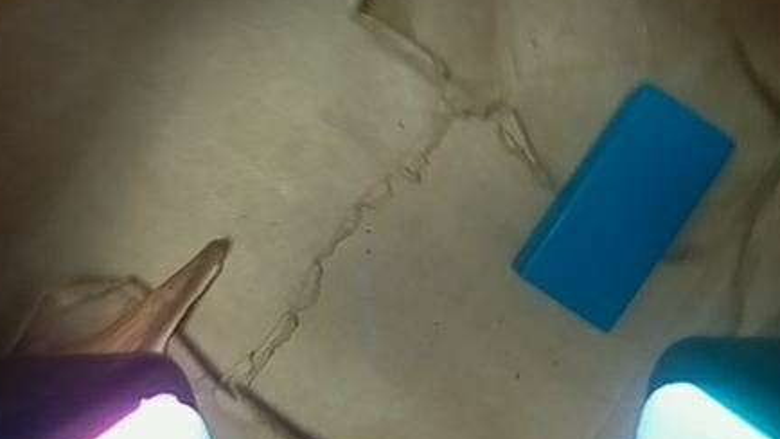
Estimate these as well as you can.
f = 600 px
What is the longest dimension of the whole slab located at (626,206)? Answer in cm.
6.0 centimeters

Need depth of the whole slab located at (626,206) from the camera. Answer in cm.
15.2 centimeters

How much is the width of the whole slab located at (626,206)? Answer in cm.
3.0 centimeters

